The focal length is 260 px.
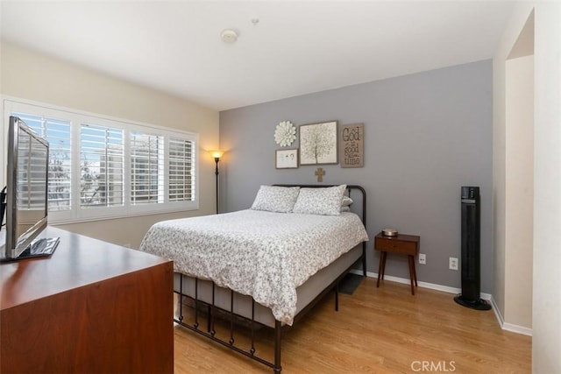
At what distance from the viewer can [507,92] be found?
6.95 feet

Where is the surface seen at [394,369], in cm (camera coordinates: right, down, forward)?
(74, 117, 165)

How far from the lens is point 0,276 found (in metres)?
0.80

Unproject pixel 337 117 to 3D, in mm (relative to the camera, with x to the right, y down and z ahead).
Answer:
(784, -946, 3510)

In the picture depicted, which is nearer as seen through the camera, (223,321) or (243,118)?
(223,321)

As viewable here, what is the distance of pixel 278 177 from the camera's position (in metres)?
4.02

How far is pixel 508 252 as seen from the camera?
2.06 metres

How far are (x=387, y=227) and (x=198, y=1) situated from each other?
295 cm

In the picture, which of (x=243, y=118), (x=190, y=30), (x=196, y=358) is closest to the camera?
(x=196, y=358)

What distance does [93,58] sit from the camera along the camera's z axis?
2.66 m

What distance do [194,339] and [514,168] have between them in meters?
2.87

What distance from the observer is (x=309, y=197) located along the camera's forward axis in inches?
126

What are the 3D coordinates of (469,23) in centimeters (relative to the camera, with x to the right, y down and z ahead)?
(153, -133, 208)

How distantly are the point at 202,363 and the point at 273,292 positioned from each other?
74 centimetres

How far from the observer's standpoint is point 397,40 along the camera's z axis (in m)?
2.33

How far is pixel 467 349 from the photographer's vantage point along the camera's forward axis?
184 cm

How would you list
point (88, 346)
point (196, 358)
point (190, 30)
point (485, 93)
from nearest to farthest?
point (88, 346), point (196, 358), point (190, 30), point (485, 93)

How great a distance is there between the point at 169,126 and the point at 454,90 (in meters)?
3.71

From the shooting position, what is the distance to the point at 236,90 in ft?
11.9

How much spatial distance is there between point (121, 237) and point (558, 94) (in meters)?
4.08

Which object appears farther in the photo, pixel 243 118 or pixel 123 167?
pixel 243 118

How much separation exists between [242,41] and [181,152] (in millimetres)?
2248

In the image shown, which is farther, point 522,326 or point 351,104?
point 351,104
